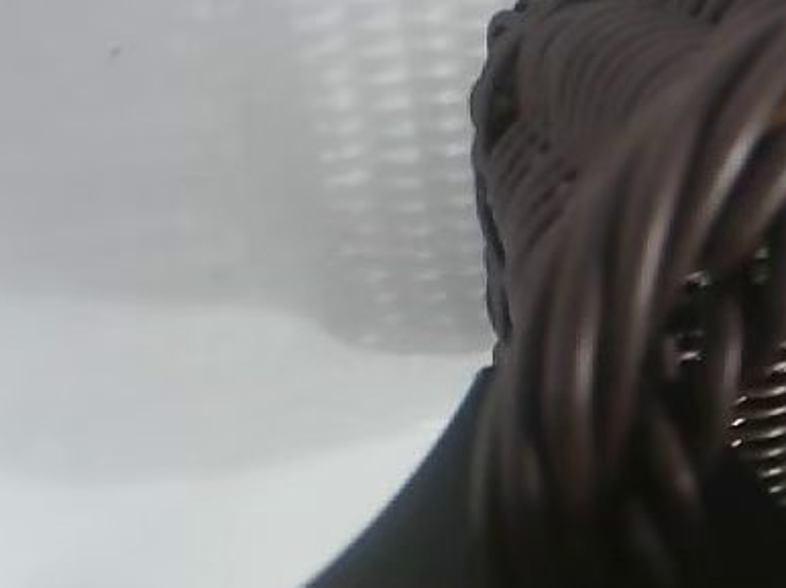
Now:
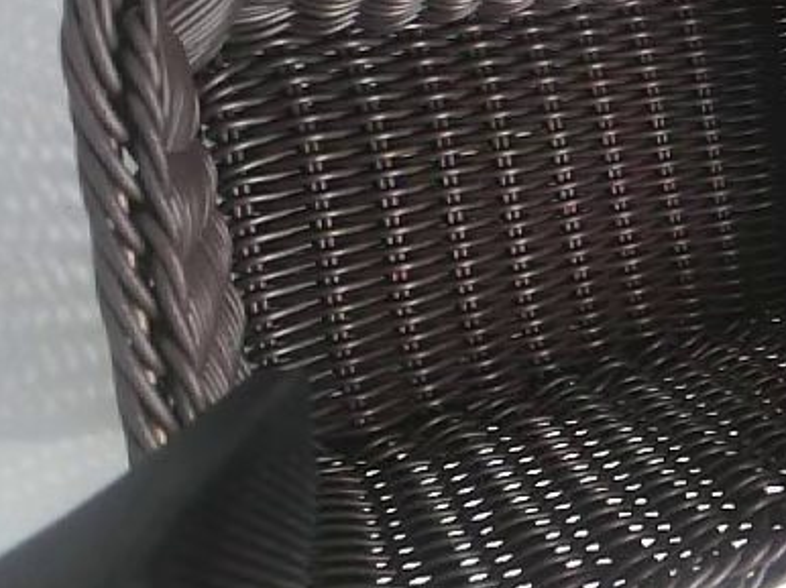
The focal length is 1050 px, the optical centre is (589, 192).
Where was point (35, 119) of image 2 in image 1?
out of view
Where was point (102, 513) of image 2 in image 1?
on the gripper
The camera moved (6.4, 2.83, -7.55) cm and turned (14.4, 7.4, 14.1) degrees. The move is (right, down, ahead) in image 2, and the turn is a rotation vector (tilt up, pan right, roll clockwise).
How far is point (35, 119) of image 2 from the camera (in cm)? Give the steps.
In image 1: out of view, so can't triangulate
Estimated depth ≈ 26.9 cm
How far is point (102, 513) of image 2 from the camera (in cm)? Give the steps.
In image 1: it moves with the camera, so can't triangulate
Estimated depth ≈ 8.4 cm
